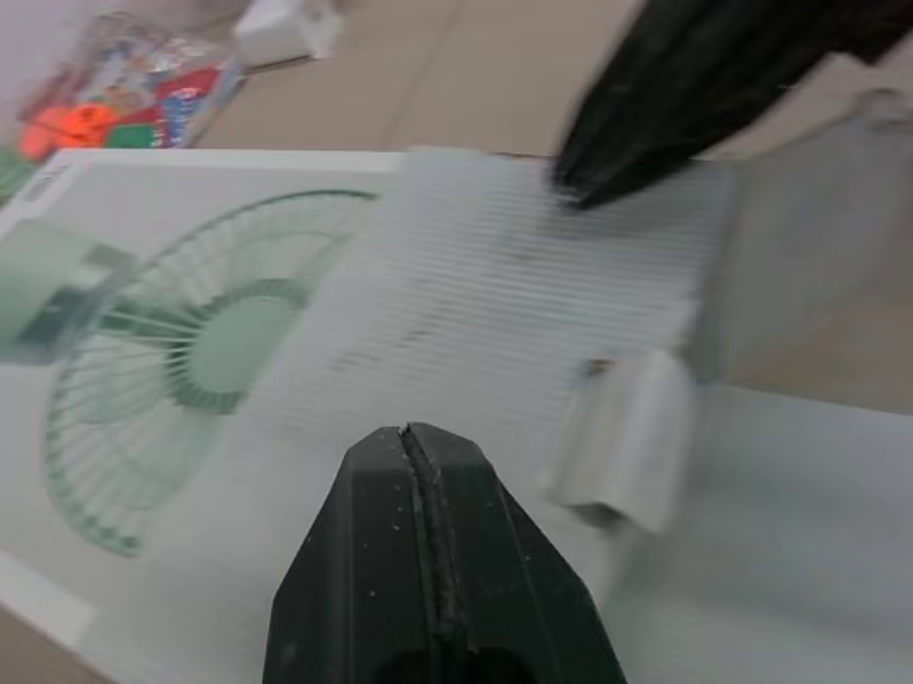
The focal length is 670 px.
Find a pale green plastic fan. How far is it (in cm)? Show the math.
Pixel: (177, 346)
Endpoints: (65, 511), (274, 199)
Size in pixels = √((274 - 65)² + (511 - 199)²) = 376 px
Real size ≈ 9.7 cm
Distance = focal length × real size / size in pixels = 670 × 9.7 / 376 = 17.3 cm
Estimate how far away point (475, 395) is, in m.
0.123
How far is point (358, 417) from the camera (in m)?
0.128
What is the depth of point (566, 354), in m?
0.122
